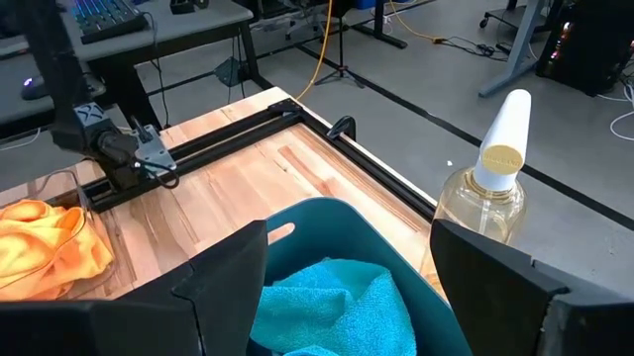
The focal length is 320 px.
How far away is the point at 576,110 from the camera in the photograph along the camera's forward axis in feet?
7.184

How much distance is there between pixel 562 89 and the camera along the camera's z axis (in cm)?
238.9

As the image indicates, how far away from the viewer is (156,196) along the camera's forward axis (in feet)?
1.954

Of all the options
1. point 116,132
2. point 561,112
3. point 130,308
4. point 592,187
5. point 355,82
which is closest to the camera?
point 130,308

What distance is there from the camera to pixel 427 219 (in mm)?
519

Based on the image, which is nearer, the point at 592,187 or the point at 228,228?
the point at 228,228

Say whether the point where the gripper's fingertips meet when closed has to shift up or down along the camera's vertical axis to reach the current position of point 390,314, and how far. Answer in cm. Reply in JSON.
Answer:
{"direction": "down", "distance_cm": 11.1}

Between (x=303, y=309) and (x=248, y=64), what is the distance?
2.728 metres

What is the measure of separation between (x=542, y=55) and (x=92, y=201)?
3.043 metres

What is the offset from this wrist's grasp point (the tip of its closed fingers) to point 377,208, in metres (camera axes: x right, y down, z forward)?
(0.079, 0.031, 0.434)

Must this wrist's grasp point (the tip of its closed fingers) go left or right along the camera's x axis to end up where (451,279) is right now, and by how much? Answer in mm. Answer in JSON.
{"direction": "right", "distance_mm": 26}

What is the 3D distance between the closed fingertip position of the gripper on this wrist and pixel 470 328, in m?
0.043

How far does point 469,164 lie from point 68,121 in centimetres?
185.6

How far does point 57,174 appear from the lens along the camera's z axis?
2.128ft

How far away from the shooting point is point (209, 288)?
6.4 cm

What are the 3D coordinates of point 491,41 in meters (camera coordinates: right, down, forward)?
(1.618, -1.335, 3.097)

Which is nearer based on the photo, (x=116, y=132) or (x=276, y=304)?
(x=276, y=304)

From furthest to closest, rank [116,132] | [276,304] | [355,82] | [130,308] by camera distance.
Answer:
[355,82] → [116,132] → [276,304] → [130,308]

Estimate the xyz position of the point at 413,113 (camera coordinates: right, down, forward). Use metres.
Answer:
(0.634, -0.467, 2.293)

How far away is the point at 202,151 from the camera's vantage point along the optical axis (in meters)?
0.669

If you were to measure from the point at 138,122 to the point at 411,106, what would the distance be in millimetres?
2000

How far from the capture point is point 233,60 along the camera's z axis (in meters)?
2.836

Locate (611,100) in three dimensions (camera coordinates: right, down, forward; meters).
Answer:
(2.014, -0.552, 2.244)

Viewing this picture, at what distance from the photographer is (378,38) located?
129.62 inches

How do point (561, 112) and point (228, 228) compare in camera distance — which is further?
point (561, 112)

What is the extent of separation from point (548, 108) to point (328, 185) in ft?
7.606

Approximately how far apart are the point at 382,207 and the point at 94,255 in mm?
441
